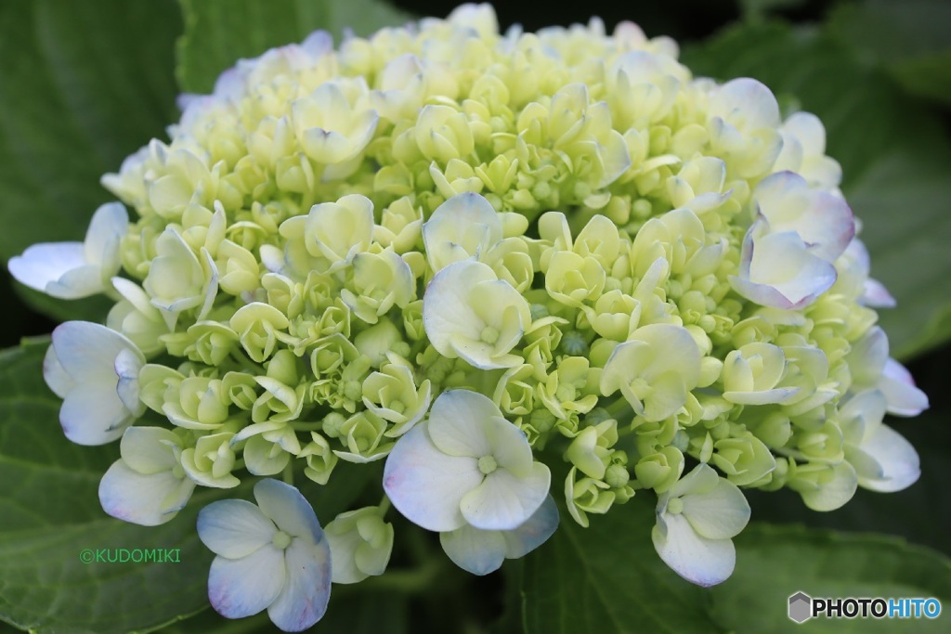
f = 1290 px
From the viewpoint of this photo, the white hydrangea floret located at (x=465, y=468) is 223 mm away.
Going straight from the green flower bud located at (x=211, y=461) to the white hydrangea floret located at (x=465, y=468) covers 47 mm.
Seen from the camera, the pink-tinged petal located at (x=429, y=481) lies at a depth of 220 mm.
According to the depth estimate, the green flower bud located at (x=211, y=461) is 232 mm from the camera.
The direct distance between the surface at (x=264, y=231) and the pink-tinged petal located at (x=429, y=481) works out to 61 mm.
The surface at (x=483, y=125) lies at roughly 250 mm from the camera.
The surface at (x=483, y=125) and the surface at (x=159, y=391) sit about 79 mm from each other.
